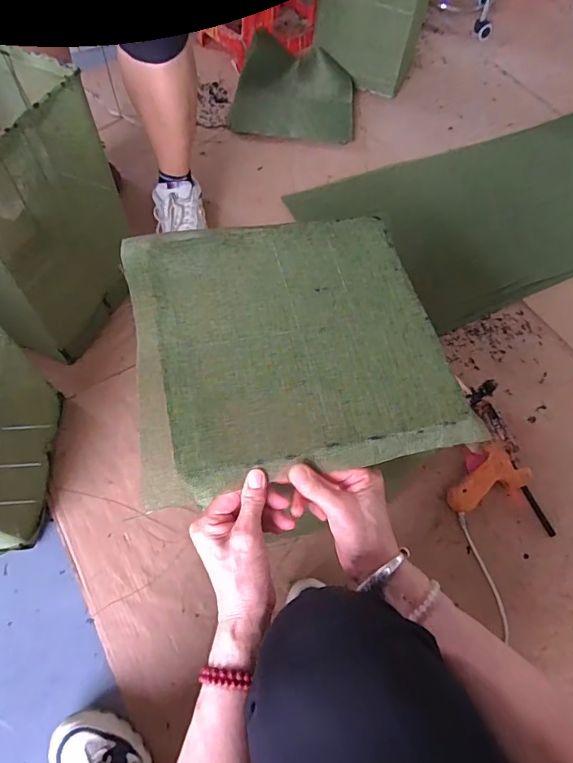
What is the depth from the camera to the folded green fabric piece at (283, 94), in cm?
126.7
